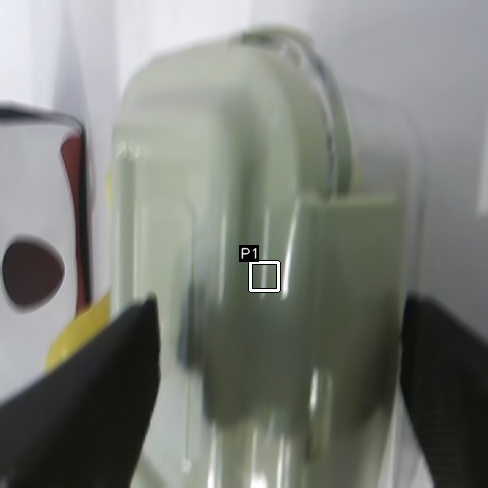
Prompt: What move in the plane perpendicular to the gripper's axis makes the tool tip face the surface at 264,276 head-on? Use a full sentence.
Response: Relative to where the gripper currently aims, the surface at 264,276 lies 0.3 cm left and 2.6 cm up.

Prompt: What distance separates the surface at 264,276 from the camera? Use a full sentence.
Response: The photo places the surface at 264,276 at a depth of 9.4 cm.

